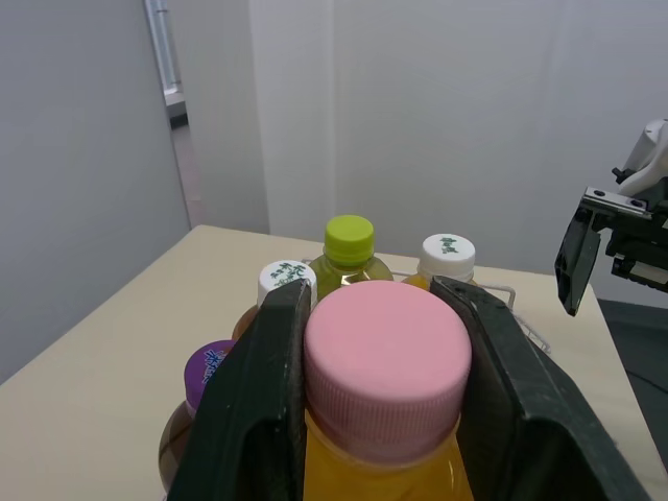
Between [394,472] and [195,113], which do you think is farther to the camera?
[195,113]

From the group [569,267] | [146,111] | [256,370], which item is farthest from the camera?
[146,111]

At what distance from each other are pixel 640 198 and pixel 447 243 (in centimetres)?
11.5

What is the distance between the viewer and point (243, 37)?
786 millimetres

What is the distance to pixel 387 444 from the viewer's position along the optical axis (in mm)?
68

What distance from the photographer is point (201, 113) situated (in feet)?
2.92

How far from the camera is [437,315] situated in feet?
0.26

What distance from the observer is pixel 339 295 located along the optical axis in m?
0.09

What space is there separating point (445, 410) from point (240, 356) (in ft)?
0.11

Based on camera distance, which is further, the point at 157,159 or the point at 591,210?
the point at 157,159

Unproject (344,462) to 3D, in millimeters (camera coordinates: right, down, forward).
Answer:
(2, 39, 76)

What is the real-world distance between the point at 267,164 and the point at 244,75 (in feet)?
0.61

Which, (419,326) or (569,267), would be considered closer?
(419,326)

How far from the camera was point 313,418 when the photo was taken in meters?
0.08

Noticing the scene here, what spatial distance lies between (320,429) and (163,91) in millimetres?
913

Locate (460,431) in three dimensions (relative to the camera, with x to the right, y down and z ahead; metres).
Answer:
(0.023, 0.034, 0.076)

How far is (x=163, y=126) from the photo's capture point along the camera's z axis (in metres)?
0.85

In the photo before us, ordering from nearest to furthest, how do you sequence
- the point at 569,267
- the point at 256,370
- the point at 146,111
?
the point at 256,370
the point at 569,267
the point at 146,111

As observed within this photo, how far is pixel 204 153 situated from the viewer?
0.94 m

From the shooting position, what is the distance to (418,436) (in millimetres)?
68

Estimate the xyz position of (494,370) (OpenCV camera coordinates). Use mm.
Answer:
(25, 19, 64)

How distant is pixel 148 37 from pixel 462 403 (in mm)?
927
